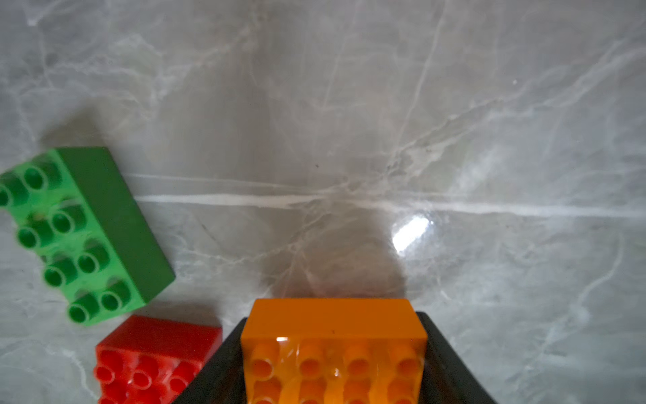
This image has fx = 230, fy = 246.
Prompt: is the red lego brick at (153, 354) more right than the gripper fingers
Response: Nope.

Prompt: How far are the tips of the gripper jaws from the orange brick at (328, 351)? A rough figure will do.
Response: 2 centimetres.

